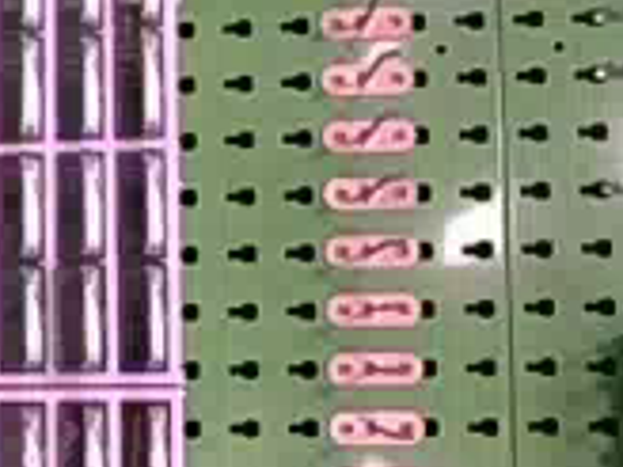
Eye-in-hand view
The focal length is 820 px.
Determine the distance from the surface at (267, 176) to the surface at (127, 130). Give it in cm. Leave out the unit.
18.5

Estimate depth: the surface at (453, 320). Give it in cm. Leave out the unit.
73.0

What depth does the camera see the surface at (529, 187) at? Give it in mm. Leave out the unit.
758

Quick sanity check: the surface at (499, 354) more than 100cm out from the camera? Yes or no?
No

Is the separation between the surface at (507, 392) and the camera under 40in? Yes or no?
Yes

